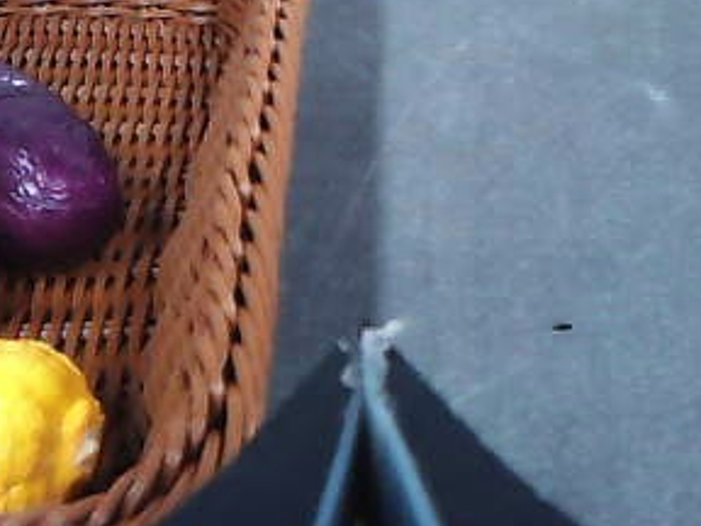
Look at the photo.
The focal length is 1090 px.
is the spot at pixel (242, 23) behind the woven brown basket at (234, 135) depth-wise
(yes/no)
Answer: yes
